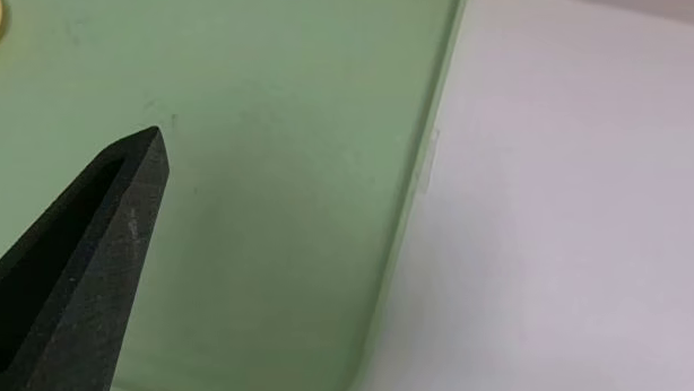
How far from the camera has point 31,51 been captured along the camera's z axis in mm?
337

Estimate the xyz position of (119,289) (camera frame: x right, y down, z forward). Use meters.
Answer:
(-0.030, 0.013, 0.100)

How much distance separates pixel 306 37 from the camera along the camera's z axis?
13.21 inches

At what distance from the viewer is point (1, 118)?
0.324 m

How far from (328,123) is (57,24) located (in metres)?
0.136

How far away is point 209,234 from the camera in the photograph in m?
0.301

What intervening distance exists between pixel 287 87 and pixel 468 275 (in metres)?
0.114

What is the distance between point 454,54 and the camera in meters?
0.331

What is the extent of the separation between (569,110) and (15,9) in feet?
0.847

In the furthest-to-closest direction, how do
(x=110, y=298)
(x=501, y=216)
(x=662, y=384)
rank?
(x=501, y=216) > (x=662, y=384) > (x=110, y=298)

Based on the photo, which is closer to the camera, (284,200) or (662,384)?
(662,384)

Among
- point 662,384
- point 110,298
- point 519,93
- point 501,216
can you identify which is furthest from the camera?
point 519,93

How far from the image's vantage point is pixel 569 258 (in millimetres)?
293

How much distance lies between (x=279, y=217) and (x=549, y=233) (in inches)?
4.36

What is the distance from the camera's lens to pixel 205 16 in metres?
0.341

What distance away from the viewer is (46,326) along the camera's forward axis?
0.079 metres

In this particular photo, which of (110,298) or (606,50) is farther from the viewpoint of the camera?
(606,50)

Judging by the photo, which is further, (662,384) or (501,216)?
(501,216)

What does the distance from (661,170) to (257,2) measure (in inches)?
7.73

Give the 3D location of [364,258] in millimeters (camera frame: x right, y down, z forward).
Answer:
(7, 25, 295)

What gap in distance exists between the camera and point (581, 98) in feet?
1.050

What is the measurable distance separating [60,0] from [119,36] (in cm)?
3.6

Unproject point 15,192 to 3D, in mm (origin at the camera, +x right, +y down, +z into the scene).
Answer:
(-138, -1, 310)
